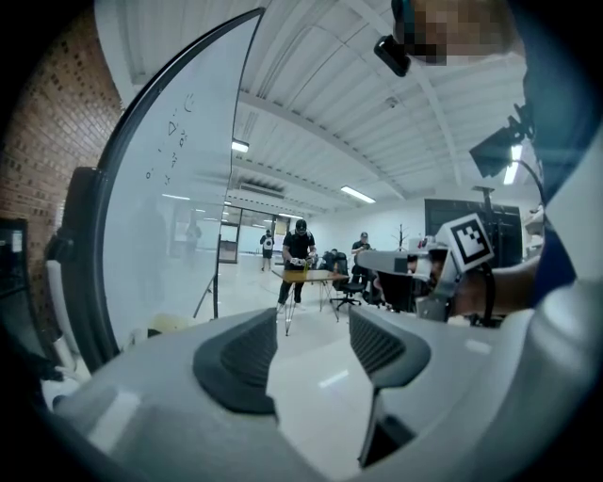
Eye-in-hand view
- How far does the spot at pixel (216,137) lie from the point of view of this shot in centimetres?
- Approx. 39 cm.
- How far does the spot at pixel (309,301) lie from the point of view of this shot in centimetres?
- Approx. 259 cm.
- How far does the spot at pixel (266,238) lie from the point of view of this shot in centimetres?
- Approx. 388 cm.
- How far does the spot at pixel (393,262) lie from the point of view of this shot in centimetres?
- Approx. 17 cm.
- How far does the spot at pixel (237,145) lie from the point of view of this shot in centimetres?
- Approx. 165 cm.
